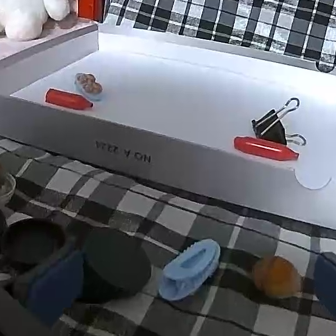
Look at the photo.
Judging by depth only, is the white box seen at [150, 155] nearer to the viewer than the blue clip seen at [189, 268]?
No

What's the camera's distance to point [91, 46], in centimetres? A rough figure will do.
The camera is 47 centimetres from point [91, 46].

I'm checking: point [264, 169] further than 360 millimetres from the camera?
No

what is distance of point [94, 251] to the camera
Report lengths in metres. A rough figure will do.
0.18 metres from the camera.

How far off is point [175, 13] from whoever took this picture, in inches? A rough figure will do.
Maybe 21 inches.

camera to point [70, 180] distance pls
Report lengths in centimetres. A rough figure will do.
It's about 25 centimetres away.

